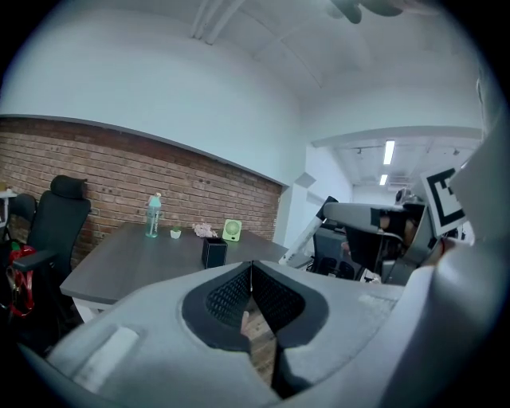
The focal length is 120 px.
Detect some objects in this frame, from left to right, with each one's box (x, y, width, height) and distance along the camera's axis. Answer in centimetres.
- teal bottle: [146, 193, 15, 44], 59.7 cm
- small potted plant: [171, 226, 11, 13], 69.1 cm
- black box: [202, 237, 25, 32], 47.6 cm
- green square clock: [222, 219, 19, 22], 95.0 cm

